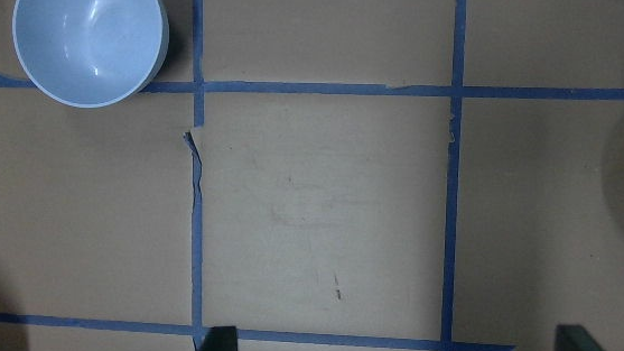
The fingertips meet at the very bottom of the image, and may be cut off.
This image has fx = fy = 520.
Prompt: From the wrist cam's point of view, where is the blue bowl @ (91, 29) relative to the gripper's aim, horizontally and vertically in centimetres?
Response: Move 25.6 centimetres to the left and 13.4 centimetres up.

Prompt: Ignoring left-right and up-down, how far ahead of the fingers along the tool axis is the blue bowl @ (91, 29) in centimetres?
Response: Something like 33.7 centimetres.

